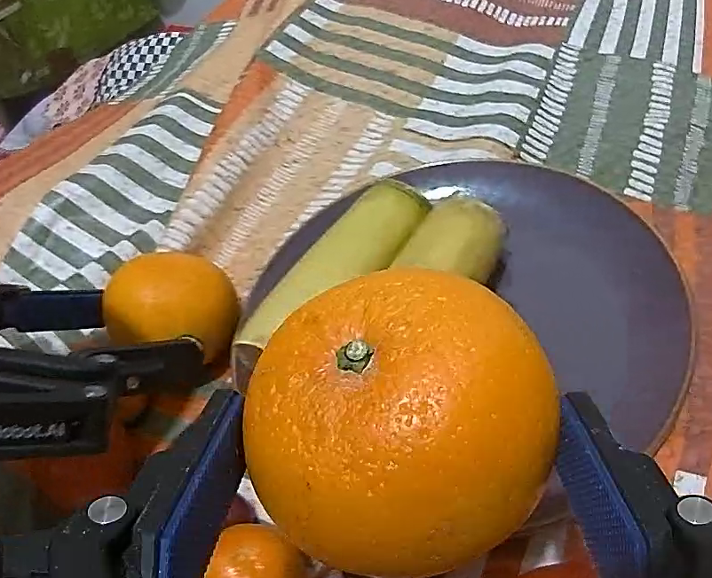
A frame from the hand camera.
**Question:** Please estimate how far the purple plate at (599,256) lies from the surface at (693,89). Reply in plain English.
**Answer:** Best guess: 7.3 inches.

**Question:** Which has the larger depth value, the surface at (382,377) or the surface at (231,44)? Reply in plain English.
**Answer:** It would be the surface at (231,44).

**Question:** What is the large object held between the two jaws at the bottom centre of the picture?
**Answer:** It is an orange citrus fruit with a small green stem end.

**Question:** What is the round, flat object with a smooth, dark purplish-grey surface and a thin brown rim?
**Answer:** It is a plate.

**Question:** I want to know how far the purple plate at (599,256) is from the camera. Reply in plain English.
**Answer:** 8.9 inches or so.

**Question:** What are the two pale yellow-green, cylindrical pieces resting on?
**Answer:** A dark plate

